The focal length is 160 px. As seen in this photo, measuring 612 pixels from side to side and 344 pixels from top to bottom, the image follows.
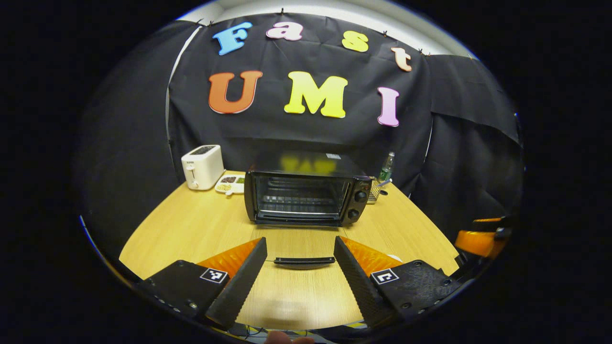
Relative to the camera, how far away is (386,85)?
0.654m

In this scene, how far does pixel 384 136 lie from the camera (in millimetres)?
787

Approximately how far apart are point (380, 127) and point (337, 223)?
68.2 cm

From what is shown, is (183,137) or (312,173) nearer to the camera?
(312,173)

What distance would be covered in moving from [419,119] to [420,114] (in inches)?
1.72

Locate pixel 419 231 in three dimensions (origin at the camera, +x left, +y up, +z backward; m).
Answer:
(-0.393, -0.216, -0.384)

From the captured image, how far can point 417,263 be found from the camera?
0.065 metres

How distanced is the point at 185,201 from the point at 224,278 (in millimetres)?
528

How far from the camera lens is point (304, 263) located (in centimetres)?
27.8

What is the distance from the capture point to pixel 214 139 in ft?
2.236

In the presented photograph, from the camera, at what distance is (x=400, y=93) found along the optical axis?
66.0cm

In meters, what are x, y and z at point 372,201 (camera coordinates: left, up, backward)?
(-0.260, -0.113, -0.546)

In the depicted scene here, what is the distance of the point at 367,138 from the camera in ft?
2.583

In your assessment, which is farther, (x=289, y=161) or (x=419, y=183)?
(x=419, y=183)

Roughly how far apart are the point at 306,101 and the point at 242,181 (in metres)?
0.537

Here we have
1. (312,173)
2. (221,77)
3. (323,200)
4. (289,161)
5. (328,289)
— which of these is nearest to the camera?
(328,289)

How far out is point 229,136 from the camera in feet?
2.273

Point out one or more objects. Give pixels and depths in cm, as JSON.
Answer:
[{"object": "electric oven", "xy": [301, 198], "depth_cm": 47.7}]
